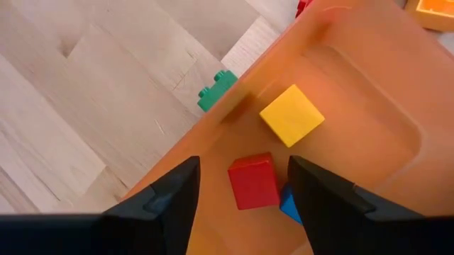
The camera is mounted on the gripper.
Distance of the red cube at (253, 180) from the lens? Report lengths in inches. I'd estimate 6.1 in.
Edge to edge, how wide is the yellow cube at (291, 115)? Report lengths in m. About 0.030 m, judging by the image.
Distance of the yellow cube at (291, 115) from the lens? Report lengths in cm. Close to 14.7 cm.
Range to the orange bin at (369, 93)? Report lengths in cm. 16.5 cm, roughly.
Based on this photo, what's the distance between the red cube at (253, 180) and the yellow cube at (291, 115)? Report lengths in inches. Close to 1.9 in.
